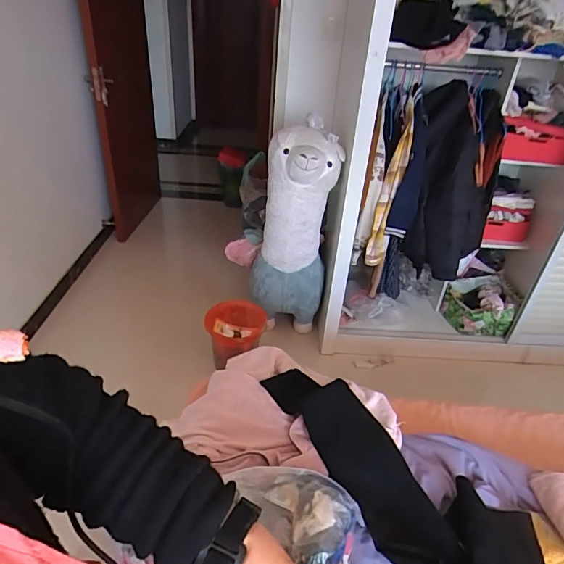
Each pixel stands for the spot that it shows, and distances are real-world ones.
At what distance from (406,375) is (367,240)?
0.769 metres

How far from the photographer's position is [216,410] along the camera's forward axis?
100.1cm

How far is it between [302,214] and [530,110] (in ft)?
3.706

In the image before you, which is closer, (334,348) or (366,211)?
(366,211)

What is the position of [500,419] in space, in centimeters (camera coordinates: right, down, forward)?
(58.7, 36.9, 114.2)

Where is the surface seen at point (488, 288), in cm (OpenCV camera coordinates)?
(108.3, 3.6, 222.3)

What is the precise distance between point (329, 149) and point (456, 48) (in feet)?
1.829

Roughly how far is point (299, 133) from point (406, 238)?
75.2 centimetres

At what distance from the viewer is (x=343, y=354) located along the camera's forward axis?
6.828 ft

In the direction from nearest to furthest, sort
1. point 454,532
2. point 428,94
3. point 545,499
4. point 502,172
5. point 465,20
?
point 454,532, point 545,499, point 465,20, point 428,94, point 502,172

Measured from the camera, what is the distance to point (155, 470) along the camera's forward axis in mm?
344

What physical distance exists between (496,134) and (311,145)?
0.781 m

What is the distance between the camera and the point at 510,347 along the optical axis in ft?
6.899

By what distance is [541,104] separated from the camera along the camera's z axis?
1815 mm

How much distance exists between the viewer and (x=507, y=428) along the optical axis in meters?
1.119

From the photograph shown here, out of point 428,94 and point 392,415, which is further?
point 428,94

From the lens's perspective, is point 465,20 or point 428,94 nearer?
point 465,20

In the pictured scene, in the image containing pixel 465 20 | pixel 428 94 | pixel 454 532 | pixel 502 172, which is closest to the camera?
pixel 454 532

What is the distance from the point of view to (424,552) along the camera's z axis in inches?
27.69

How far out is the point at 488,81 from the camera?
1772mm

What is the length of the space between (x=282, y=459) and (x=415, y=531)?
27.9 cm

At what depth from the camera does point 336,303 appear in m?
2.124

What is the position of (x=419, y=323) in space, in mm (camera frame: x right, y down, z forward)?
(688, 209, 2129)
